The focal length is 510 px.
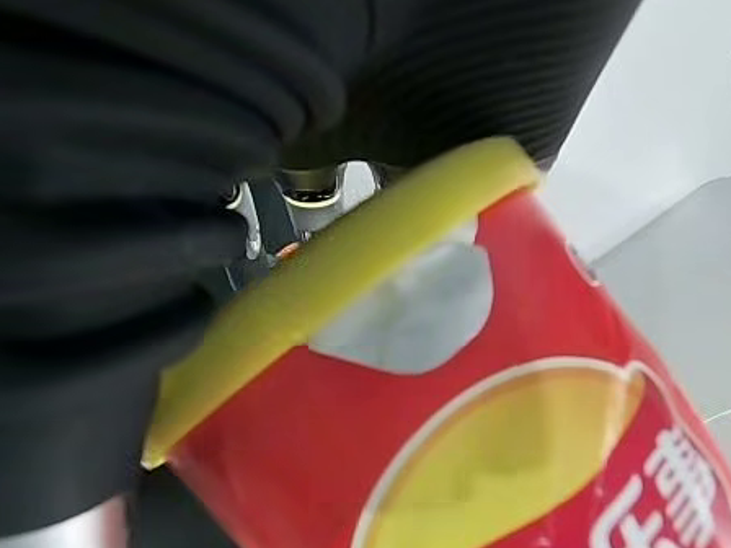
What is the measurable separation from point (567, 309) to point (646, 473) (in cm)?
2.7

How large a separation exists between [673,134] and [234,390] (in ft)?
3.35

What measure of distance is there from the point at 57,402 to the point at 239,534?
0.03 m

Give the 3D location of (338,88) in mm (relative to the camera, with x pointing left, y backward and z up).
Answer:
(3, -69, 23)

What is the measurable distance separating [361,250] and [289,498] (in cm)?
3.8

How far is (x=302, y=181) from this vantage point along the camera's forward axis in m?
0.13

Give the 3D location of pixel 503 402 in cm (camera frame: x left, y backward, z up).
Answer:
(-2.0, -7.2, -1.8)

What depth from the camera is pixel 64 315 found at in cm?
5.7

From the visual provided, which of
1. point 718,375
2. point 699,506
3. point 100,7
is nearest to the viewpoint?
point 100,7

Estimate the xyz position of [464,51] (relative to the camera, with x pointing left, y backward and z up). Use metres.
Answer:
(-0.013, -0.070, 0.028)

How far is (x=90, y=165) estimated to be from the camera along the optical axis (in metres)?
0.05

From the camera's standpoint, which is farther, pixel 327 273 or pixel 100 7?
pixel 327 273

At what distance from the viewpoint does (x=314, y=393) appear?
0.07 m

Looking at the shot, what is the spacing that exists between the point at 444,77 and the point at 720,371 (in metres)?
0.43

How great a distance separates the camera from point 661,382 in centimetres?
7.5

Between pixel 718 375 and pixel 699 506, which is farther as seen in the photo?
pixel 718 375

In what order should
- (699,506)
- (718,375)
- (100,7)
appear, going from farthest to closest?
(718,375)
(699,506)
(100,7)

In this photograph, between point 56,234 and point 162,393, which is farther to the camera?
point 162,393

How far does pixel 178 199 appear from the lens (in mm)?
63

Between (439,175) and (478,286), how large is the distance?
16 mm

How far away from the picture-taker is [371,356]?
0.07m

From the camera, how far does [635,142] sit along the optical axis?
36.13 inches

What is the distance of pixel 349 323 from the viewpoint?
7.3cm
